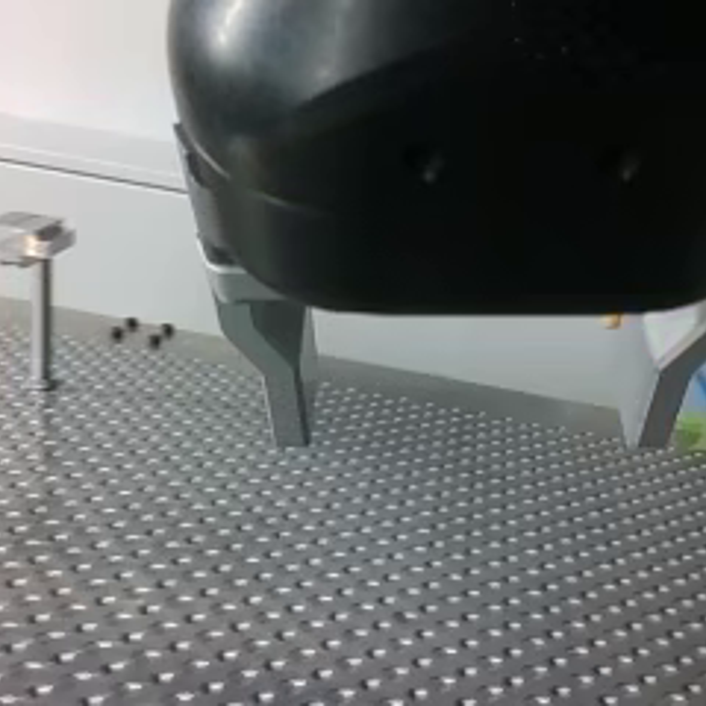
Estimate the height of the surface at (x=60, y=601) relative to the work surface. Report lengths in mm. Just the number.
0
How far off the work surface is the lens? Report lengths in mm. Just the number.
246
